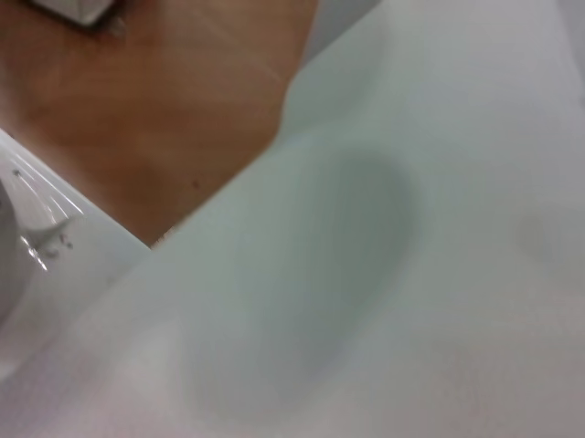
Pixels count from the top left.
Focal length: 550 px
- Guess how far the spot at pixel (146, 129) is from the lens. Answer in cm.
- 101.5 centimeters
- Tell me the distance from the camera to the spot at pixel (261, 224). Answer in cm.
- 30.8 centimeters
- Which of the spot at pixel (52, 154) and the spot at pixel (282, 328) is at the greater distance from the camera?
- the spot at pixel (52, 154)
